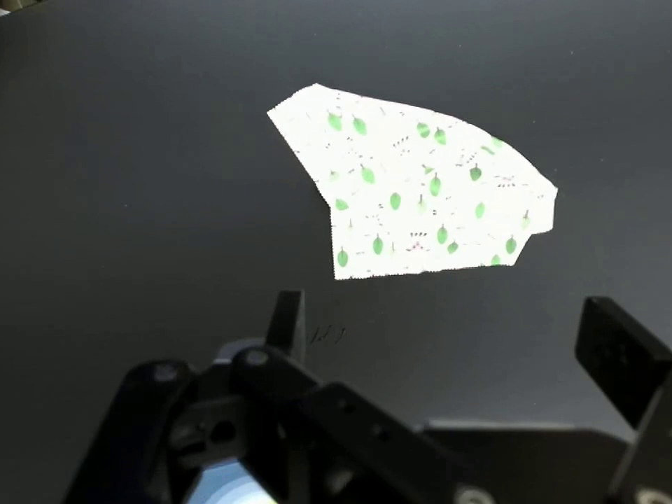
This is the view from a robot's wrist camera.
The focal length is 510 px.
The spot at pixel (x=265, y=47) or the spot at pixel (x=121, y=362), farther from camera? Reply in plain English. The spot at pixel (x=121, y=362) is further.
Checking: how far is the spot at pixel (x=458, y=351) from the cloth at (x=415, y=183)? Reply in plain English. My estimate is 8.6 inches.
What distance is there between the spot at pixel (x=430, y=109) and the spot at pixel (x=638, y=135)? Reply in plain English. Around 8.7 inches.
The spot at pixel (x=458, y=351) or the cloth at (x=415, y=183): which one is nearer the camera? Reply in plain English. It's the cloth at (x=415, y=183).
How far does the spot at pixel (x=136, y=132) lie from the point of view of this shot? Reply in plain English. About 19.0 inches.
how far apart the spot at pixel (x=265, y=47) and the spot at pixel (x=202, y=311)
Reply in plain English. The distance is about 10.9 inches.
Compute the norm of the vector from the spot at pixel (x=121, y=362) to the spot at pixel (x=136, y=132). Reply in plain English. It's about 10.2 inches.
